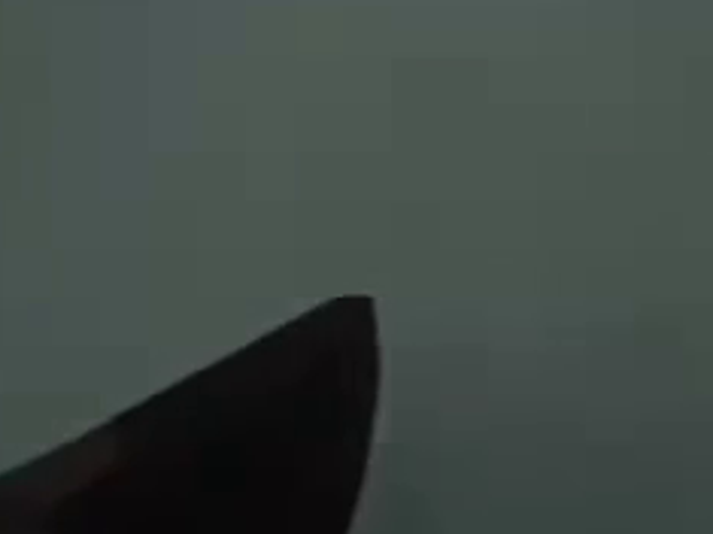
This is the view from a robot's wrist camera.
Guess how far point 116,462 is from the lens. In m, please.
0.075
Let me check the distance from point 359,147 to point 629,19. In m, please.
0.049
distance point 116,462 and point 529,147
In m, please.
0.095
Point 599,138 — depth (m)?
0.153
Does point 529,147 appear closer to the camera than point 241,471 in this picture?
No
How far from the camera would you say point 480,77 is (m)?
0.158
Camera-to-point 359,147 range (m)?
0.159
